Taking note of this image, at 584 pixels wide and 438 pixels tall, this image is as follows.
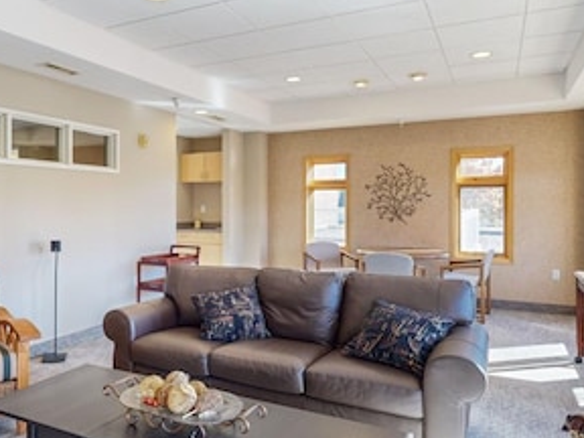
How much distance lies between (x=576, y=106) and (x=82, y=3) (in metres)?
5.32

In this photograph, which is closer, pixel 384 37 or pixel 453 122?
pixel 384 37

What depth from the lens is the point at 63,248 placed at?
15.1 feet

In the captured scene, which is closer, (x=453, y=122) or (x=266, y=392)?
(x=266, y=392)

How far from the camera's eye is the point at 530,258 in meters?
6.65

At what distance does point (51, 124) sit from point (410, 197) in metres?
4.54

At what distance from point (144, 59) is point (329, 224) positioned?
4.05 meters

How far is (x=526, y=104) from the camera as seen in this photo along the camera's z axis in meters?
5.97

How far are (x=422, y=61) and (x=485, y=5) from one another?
4.48 ft

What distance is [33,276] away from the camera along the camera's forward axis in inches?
171

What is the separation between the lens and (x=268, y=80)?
18.6ft

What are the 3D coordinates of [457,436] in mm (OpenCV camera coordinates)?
(729, 988, 2527)

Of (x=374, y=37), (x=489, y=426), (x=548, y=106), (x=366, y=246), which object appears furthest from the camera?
(x=366, y=246)

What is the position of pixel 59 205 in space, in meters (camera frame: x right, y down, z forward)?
(-2.14, -0.12, 4.58)

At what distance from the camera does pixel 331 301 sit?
3.38m

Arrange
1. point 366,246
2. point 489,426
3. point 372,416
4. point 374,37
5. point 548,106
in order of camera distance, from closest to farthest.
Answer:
point 372,416 < point 489,426 < point 374,37 < point 548,106 < point 366,246

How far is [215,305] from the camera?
336cm

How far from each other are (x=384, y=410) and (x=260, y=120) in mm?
4757

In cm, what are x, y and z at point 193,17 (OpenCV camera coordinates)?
(-74, -148, 373)

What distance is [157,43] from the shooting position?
169 inches

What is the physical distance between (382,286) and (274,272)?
731 millimetres

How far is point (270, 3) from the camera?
3.54 meters
